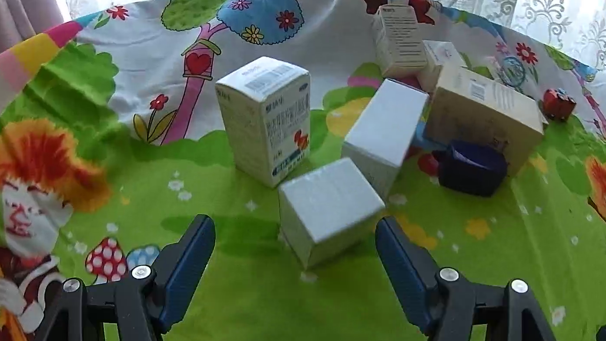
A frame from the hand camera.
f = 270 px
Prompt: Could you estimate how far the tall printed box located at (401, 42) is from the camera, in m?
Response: Approximately 0.231 metres.

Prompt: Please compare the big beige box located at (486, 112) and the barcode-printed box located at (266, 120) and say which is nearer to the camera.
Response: The barcode-printed box.

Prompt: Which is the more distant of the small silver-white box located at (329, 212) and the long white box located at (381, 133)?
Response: The long white box.

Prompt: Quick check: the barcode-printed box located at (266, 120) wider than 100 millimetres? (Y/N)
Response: N.

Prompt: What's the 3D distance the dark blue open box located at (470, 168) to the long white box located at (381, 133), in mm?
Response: Approximately 73 millimetres.

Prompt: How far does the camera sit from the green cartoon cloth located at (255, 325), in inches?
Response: Approximately 4.6 inches.

